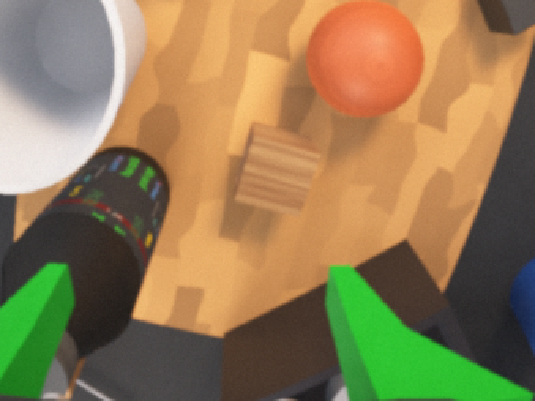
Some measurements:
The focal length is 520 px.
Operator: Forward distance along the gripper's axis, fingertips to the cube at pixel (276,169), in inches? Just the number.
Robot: 4.6
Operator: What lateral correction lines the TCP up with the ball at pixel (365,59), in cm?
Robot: 6.6 to the right
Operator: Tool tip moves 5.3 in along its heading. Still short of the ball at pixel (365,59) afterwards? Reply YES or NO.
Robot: NO.
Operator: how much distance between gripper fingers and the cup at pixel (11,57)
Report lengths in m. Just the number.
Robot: 0.167
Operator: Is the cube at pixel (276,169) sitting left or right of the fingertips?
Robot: right
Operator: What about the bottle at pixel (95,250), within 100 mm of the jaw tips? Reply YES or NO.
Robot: YES.
